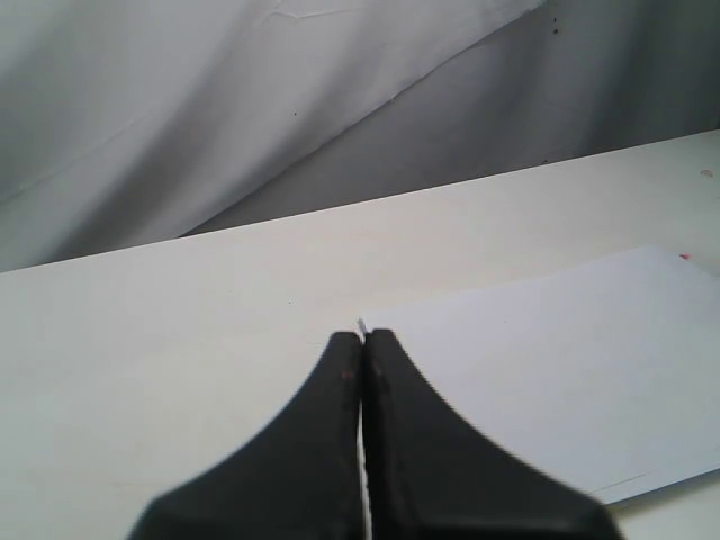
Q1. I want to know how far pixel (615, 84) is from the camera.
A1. Around 110.4 centimeters.

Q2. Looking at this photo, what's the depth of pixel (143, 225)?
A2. Around 89.7 centimeters.

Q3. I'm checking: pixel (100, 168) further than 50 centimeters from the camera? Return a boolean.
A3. True

